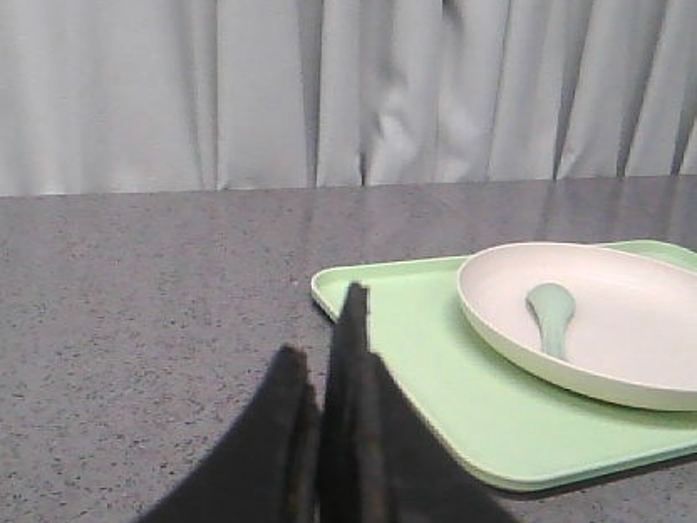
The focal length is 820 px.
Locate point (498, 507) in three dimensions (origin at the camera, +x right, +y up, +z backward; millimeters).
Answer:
(14, -23, -81)

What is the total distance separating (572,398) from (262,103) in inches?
17.68

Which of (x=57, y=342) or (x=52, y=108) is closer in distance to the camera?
(x=57, y=342)

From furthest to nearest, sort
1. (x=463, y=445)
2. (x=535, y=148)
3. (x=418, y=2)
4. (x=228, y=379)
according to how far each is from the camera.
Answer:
(x=535, y=148), (x=418, y=2), (x=228, y=379), (x=463, y=445)

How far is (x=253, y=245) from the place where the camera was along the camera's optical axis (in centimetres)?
71.5

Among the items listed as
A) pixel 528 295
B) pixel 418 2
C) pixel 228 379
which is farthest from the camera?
pixel 418 2

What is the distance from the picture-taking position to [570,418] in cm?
50.3

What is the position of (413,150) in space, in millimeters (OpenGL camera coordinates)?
(72, 125, -917)

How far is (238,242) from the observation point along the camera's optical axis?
0.720m

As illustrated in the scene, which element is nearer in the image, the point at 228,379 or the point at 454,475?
the point at 454,475

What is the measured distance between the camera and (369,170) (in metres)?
0.923

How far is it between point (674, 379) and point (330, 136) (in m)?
0.451

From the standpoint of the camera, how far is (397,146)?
2.992 ft

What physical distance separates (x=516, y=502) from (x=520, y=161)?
0.619 metres

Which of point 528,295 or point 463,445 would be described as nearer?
point 463,445

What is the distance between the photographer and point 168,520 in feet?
0.243

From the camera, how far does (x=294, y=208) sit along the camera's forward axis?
81.7 cm

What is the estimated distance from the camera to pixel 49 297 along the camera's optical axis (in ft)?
1.940

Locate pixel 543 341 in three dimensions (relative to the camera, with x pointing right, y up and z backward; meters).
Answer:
(0.135, -0.055, -0.573)

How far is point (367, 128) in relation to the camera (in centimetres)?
90.2

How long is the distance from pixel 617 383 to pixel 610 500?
0.252ft

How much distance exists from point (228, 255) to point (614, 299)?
315 mm

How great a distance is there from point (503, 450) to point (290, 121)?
47.7 centimetres
